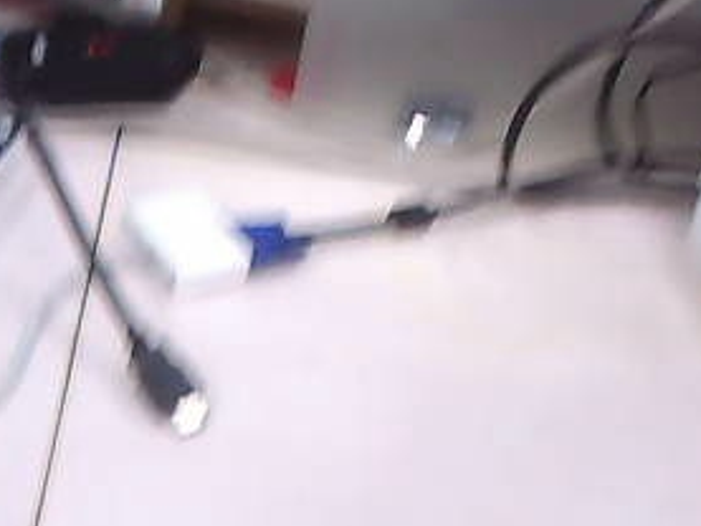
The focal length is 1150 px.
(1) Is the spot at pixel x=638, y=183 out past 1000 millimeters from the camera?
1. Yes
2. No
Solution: 2.
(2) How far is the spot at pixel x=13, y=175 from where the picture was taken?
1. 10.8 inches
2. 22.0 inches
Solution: 2.
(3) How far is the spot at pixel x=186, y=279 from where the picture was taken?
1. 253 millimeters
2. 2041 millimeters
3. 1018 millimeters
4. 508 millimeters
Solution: 4.
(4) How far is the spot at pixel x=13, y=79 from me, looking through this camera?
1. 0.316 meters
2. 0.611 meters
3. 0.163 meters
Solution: 2.
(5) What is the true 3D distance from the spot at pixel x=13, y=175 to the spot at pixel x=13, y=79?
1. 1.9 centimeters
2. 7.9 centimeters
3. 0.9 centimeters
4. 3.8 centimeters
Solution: 2.
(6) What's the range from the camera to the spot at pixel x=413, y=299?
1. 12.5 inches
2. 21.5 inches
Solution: 2.
